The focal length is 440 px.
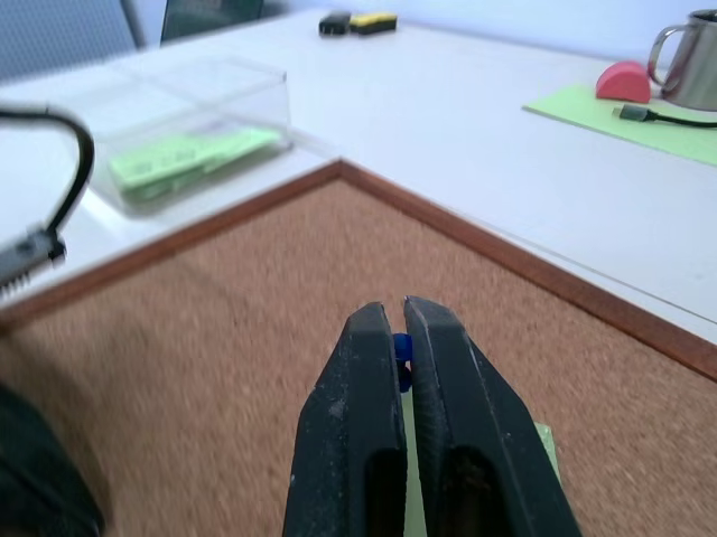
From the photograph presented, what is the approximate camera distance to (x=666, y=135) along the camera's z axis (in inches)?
14.23

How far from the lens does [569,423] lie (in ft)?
0.50

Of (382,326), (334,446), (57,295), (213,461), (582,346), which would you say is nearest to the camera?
(334,446)

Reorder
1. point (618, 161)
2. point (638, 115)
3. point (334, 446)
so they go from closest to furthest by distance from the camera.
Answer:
point (334, 446) → point (618, 161) → point (638, 115)

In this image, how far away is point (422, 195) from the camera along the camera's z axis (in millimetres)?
291

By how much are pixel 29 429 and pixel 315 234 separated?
0.501ft

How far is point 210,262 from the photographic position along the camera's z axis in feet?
0.75

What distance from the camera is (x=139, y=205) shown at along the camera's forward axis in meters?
0.29

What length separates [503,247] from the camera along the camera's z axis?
9.01 inches

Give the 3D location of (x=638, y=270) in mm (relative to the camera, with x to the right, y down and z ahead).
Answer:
(150, 0, 230)

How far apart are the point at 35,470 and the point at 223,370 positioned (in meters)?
0.07

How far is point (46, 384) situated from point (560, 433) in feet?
0.64

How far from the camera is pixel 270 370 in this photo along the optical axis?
17.4 centimetres

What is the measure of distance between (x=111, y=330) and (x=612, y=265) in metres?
0.25

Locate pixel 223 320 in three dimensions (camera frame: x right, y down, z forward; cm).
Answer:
(-5.8, 2.3, 19.6)

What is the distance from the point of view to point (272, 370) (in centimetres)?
17.4

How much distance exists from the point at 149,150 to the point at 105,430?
203 millimetres

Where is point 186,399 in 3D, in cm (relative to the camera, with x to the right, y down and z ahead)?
(-6.3, 4.9, 16.5)

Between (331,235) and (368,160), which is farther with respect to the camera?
(368,160)

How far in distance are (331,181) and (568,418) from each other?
7.80 inches

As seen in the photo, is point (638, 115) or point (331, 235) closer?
point (331, 235)

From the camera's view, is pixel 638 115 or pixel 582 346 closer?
pixel 582 346

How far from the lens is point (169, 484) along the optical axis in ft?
0.46
